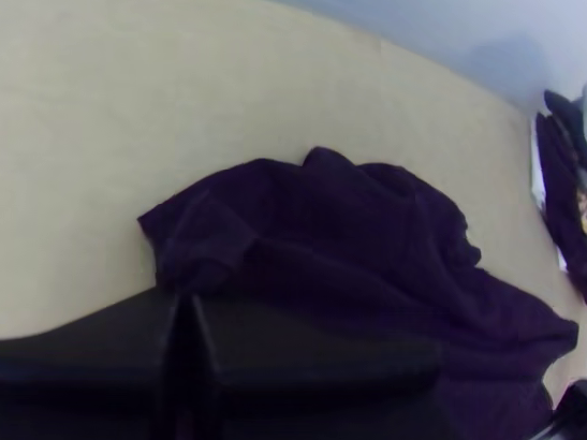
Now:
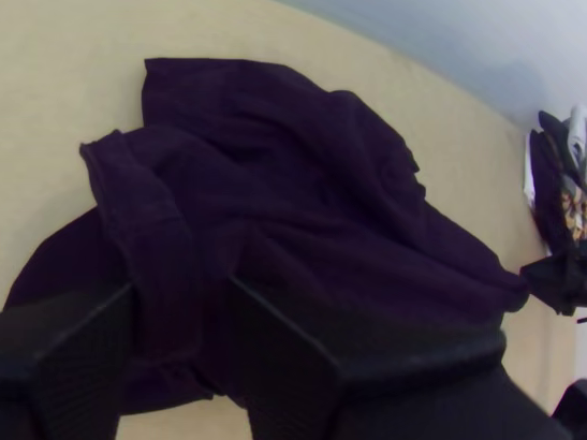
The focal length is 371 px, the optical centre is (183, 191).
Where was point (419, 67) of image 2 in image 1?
[392, 47]
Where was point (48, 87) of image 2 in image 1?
out of view
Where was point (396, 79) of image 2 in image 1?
[359, 67]
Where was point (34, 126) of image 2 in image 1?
out of view
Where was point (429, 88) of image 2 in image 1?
[407, 74]
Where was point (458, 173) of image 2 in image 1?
[449, 185]
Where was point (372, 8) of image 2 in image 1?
out of view
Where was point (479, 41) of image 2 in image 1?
[468, 11]
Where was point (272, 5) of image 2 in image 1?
out of view
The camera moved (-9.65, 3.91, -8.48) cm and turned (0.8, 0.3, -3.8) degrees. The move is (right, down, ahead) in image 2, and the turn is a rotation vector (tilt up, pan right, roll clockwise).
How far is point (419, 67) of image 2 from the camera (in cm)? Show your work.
Same point in image 1: (392, 47)
Lens distortion: too large to triangulate
Estimated depth ≈ 43.3 cm
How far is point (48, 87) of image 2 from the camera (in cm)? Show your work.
Same point in image 1: out of view, so can't triangulate
Estimated depth ≈ 27.6 cm
